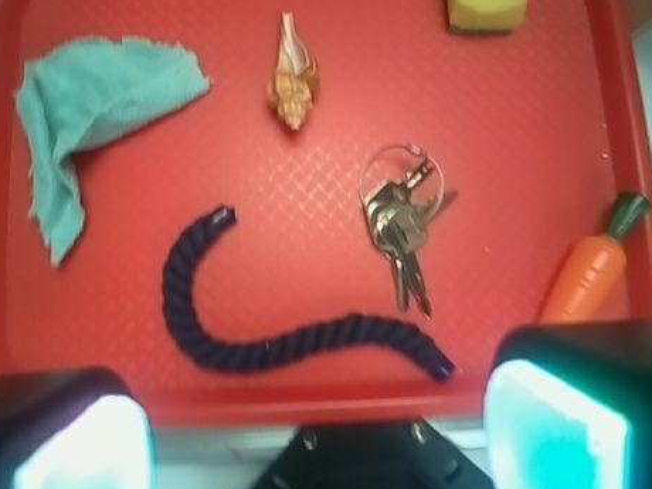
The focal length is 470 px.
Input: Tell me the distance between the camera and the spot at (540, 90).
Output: 292mm
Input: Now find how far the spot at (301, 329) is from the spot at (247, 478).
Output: 89mm
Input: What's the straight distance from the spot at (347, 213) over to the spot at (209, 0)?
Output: 162mm
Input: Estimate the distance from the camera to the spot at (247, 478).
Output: 260mm
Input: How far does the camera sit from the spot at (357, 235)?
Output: 275mm
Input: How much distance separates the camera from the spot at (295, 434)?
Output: 255mm
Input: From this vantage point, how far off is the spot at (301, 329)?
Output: 262mm
